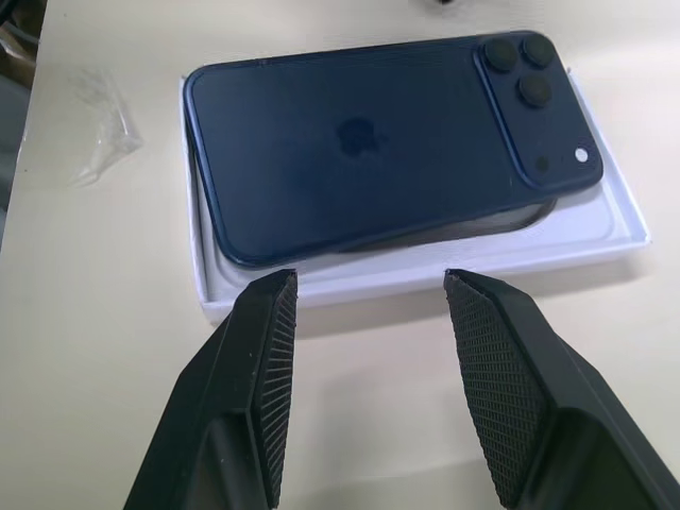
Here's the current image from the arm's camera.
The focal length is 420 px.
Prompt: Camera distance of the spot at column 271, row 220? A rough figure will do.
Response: about 138 mm

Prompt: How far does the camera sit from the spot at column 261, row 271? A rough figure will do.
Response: about 141 mm

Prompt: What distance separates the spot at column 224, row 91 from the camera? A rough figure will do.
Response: about 152 mm

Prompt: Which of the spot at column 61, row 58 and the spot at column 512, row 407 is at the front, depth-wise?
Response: the spot at column 512, row 407

